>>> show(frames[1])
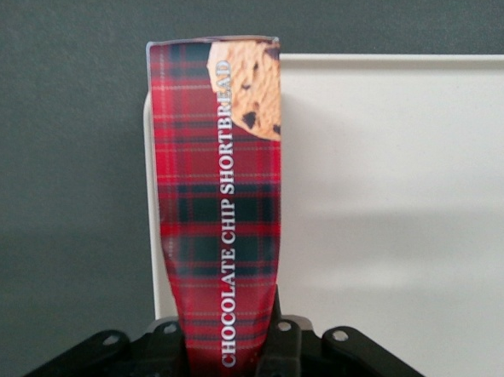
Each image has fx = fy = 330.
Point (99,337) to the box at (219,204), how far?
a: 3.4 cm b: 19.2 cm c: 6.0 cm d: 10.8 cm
c
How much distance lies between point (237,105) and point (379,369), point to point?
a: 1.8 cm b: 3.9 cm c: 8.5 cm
c
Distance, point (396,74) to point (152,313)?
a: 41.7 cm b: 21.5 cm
b
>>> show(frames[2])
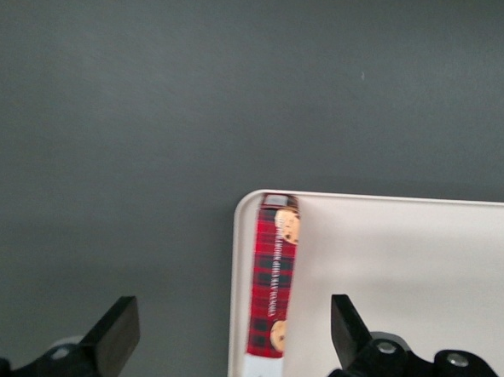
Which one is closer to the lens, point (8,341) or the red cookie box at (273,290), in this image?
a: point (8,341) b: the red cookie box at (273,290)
b
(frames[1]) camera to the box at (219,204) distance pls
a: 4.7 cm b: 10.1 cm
b
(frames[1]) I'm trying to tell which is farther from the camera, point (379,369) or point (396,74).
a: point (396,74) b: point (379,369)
a
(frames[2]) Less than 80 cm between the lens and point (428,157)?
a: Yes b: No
a
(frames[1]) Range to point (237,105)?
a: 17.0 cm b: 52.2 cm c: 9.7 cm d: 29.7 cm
c
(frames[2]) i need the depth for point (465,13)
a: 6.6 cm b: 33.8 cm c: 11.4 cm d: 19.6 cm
b
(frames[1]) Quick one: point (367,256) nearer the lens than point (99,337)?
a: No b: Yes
a
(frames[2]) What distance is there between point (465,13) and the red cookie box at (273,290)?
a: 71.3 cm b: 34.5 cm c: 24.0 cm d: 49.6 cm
b
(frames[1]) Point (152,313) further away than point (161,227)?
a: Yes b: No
a
